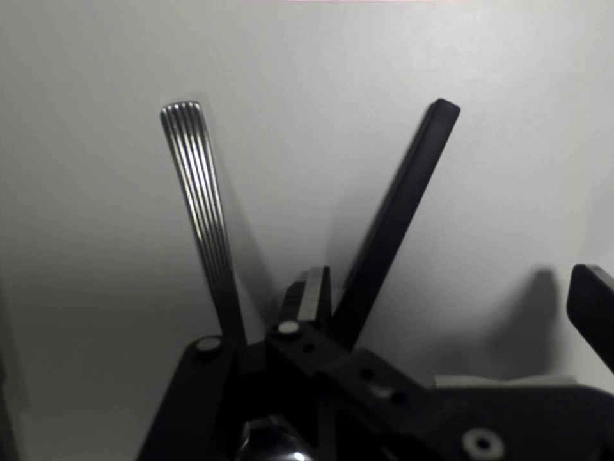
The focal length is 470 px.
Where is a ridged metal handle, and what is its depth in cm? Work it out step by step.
Position in the image: (183, 119)
Edges: (177, 102), (244, 333)
Size in the image = sqrt((244 - 177)**2 + (333 - 102)**2) = 241 px
Physical size ~ 8.6 cm
Distance from the camera = focal length * physical size / size in the image = 470 * 8.6 / 241 = 16.8 cm
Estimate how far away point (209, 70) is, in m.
0.160
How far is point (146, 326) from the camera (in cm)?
17.4
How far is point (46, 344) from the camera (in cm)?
17.3
